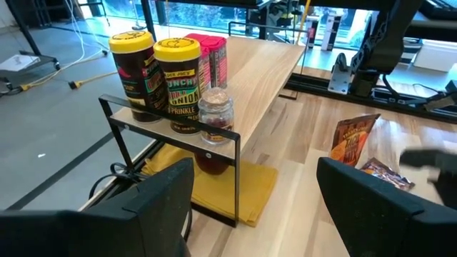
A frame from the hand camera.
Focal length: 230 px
Operator: Which side of the fingers is the jar at x=216, y=113 on, and how far over? Round it.
Robot: Around 3 centimetres to the left.
Operator: Identify whether the yellow cloth at x=213, y=193 is left or right of the gripper in the image.
Robot: I'd say left.
Operator: How much further along its pointing direction must the tool tip go to reach the level of the jar at x=216, y=113? Round it.
Robot: 15 centimetres ahead.
